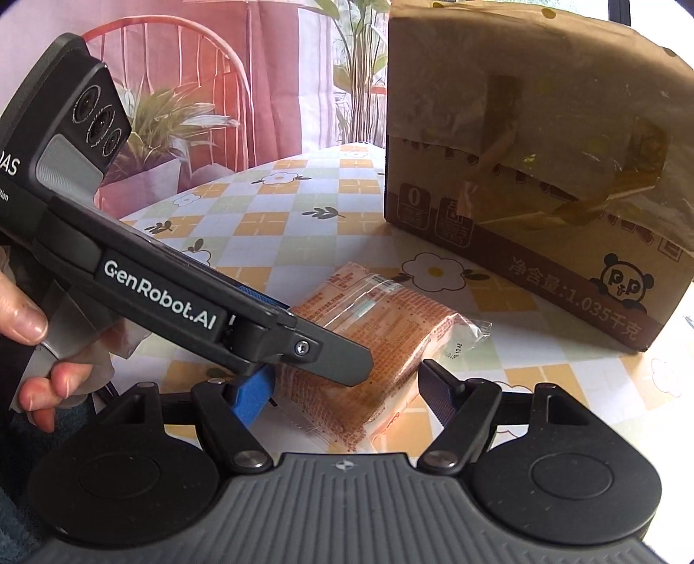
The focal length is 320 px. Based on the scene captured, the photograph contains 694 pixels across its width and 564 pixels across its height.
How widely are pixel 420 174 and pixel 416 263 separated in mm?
82

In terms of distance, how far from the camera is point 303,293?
250 millimetres

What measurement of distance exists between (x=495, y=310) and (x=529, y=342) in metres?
0.039

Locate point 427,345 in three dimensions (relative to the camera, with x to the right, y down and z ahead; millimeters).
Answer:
(36, 25, 136)

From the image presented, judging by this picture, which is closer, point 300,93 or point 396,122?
point 396,122

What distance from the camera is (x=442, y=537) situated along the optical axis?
0.119 feet

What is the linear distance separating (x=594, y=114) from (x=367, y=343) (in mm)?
203

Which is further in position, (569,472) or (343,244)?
(343,244)

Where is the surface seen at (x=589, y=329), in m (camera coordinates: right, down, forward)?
(0.198, 0.034, 0.206)

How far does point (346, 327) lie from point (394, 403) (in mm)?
40

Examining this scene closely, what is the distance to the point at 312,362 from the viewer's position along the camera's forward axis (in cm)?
11.6

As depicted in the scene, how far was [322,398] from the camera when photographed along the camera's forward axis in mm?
127

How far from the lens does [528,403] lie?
81 mm

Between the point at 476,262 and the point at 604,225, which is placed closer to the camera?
the point at 604,225

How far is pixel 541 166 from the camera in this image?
0.606 ft

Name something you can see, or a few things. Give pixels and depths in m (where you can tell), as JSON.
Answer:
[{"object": "potted plant", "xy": [165, 113], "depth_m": 0.387}, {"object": "red wire chair", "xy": [174, 57]}, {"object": "box", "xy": [542, 174], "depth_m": 0.186}]

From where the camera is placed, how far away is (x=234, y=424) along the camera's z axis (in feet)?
0.223

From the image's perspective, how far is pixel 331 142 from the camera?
2.170 feet
